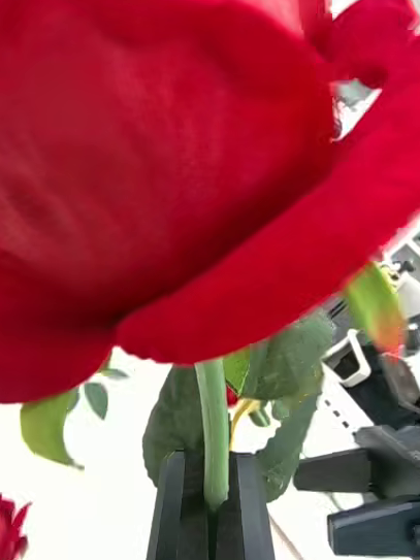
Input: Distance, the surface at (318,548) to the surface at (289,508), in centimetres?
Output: 6.4cm
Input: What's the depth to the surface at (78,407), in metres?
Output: 0.524m
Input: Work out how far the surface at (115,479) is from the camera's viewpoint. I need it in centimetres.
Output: 48.8cm
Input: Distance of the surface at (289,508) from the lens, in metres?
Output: 0.627m
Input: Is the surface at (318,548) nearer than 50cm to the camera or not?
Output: no
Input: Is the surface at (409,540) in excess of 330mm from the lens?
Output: no
